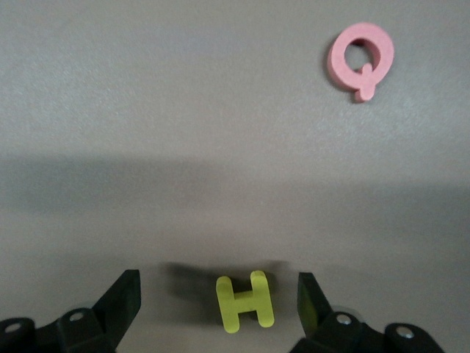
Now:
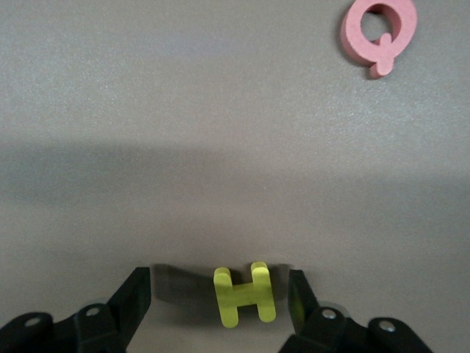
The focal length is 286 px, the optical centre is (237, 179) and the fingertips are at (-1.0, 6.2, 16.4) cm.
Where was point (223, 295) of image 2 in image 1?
[225, 303]
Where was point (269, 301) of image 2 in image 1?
[268, 308]
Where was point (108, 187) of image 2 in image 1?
[112, 198]
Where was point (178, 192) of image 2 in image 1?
[182, 207]
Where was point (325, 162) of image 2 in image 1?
[317, 178]
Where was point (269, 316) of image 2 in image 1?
[268, 322]
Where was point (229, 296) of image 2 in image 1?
[230, 303]
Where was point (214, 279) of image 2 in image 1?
[216, 288]
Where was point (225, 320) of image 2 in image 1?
[227, 326]
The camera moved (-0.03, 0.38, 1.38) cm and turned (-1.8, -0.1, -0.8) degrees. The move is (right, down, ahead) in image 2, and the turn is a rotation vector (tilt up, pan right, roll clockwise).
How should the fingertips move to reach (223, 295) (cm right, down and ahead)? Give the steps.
Same point in image 1: (225, 303)
Lens distortion: small
With the camera's turn undone = (225, 303) rotated by (1.8, 0.1, 0.8) degrees = (224, 292)
Disparity in y = 292 - 295 = -3 px, too small to triangulate
Depth ≈ 14.7 cm
Right of the camera = (x - centre x) · depth / focal length = (223 - 237) · 14.7 / 286 = -0.7 cm
Down from the camera = (y - centre y) · depth / focal length = (295 - 179) · 14.7 / 286 = 6.0 cm
From the fingertips = (right, down, depth) - fingertips = (-0.7, 6.0, 14.7) - (-1.0, 6.2, 16.4) = (0.3, -0.2, -1.7) cm
Between the fingers? yes
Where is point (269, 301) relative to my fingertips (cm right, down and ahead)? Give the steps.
Same point in image 1: (268, 308)
Lens distortion: small
With the camera's turn undone = (268, 308) rotated by (1.8, 0.1, 0.8) degrees = (266, 298)
Disparity in x = 266 - 269 = -3 px, too small to triangulate
Depth ≈ 14.9 cm
Right of the camera = (x - centre x) · depth / focal length = (269 - 237) · 14.9 / 286 = 1.7 cm
Down from the camera = (y - centre y) · depth / focal length = (301 - 179) · 14.9 / 286 = 6.4 cm
From the fingertips = (right, down, depth) - fingertips = (1.7, 6.4, 14.9) - (-1.0, 6.2, 16.4) = (2.7, 0.2, -1.5) cm
Between the fingers? maybe
